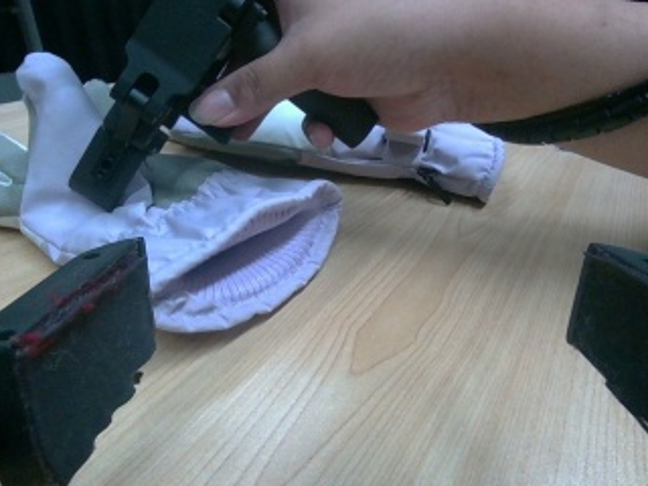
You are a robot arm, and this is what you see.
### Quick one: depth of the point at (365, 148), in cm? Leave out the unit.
30

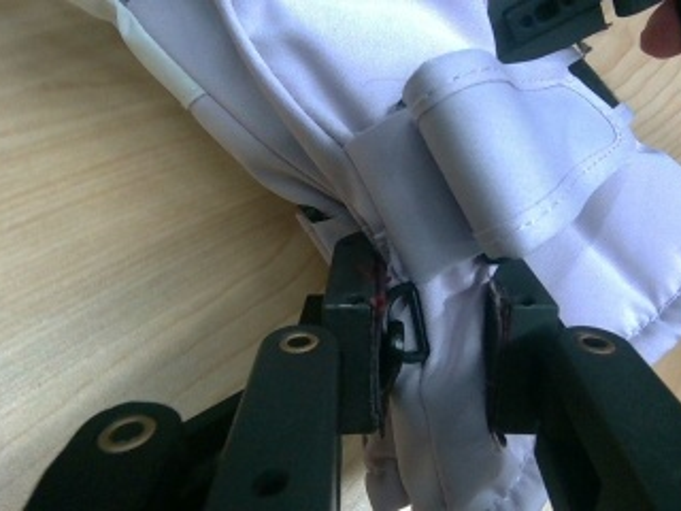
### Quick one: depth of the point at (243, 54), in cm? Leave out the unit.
10

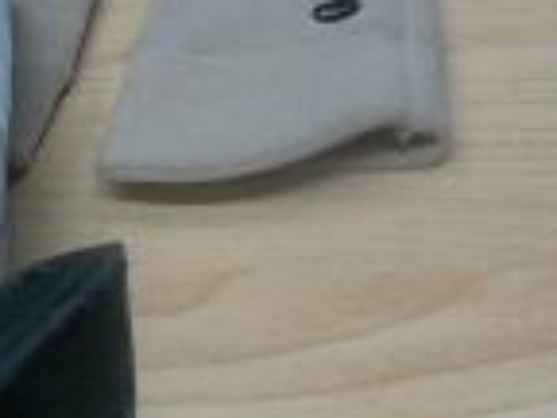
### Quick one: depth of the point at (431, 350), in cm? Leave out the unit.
16

